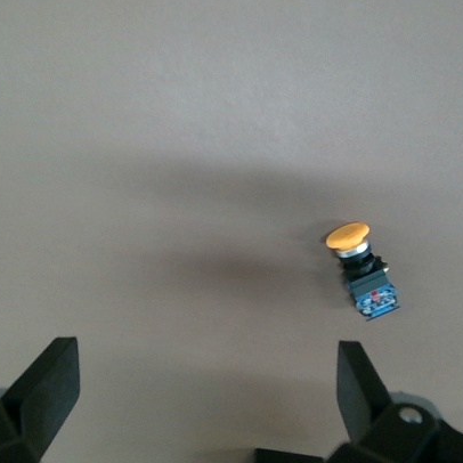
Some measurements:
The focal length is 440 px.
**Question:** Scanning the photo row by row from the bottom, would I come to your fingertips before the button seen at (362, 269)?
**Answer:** yes

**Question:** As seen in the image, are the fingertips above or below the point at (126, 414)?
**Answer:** above

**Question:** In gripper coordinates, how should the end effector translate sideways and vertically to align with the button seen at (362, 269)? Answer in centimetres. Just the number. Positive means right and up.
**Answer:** (11.8, -3.4)

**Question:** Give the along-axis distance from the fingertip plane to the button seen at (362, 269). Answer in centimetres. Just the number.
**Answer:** 21.7

